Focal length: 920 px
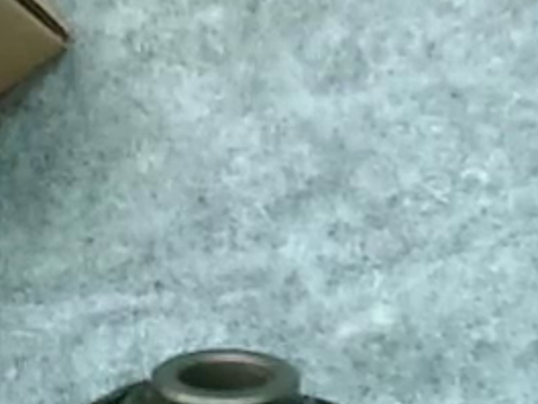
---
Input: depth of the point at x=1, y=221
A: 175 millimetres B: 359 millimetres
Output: A
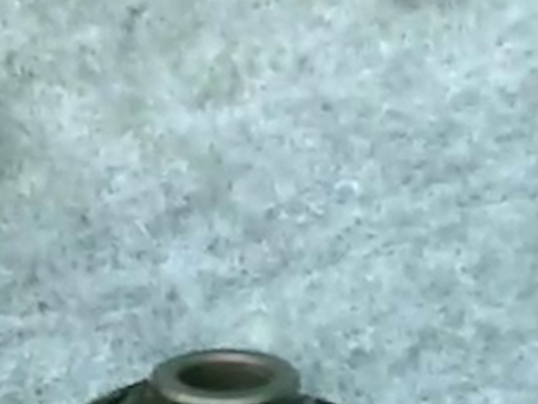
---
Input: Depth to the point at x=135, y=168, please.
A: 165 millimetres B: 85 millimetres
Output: A
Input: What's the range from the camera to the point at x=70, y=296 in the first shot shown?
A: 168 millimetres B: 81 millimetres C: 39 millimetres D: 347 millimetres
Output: A
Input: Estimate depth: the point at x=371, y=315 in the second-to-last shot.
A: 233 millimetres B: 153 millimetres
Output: B
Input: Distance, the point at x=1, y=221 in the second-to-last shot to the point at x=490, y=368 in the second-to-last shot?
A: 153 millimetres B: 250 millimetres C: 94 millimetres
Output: C
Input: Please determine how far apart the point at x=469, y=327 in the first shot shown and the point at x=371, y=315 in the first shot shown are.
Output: 16 millimetres.
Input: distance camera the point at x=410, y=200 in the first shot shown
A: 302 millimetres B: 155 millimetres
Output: B
